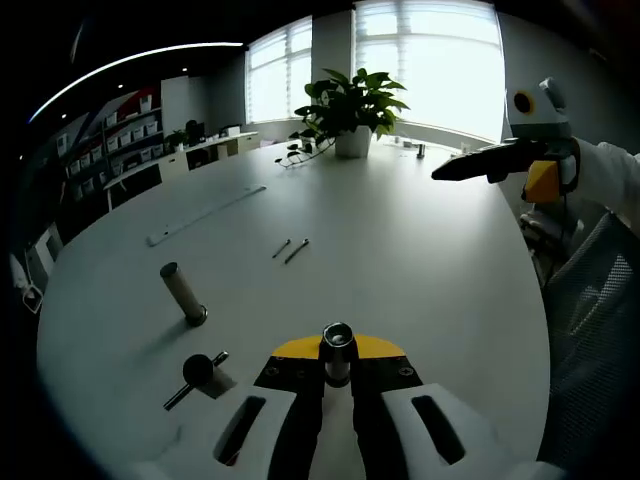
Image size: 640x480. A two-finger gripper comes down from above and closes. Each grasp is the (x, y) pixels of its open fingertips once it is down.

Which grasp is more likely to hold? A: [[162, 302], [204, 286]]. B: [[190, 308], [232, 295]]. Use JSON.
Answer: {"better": "A", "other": "misses"}

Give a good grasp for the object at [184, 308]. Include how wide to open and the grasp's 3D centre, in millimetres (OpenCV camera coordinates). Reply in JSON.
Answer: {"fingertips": [[166, 306], [200, 283]], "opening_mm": 42, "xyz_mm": [-137, 46, 153]}

